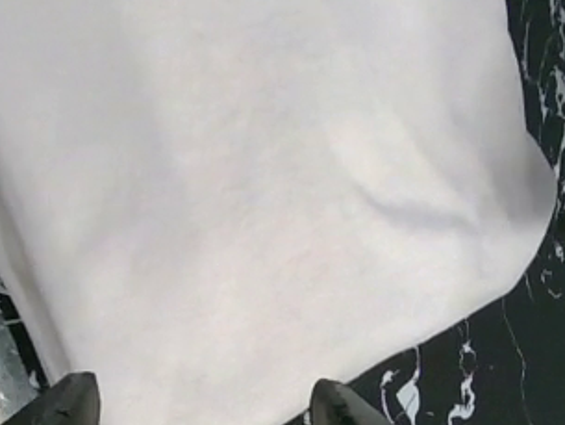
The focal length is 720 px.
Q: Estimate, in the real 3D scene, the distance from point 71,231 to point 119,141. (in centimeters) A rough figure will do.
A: Straight line: 3 cm.
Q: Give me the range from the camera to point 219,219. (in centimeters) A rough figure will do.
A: Maybe 24 cm.
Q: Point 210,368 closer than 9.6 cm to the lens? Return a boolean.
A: false
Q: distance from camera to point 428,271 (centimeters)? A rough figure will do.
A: Estimated at 29 cm.
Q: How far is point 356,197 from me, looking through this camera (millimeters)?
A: I'd estimate 268 mm.
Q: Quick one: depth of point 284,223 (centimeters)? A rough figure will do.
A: Around 25 cm.
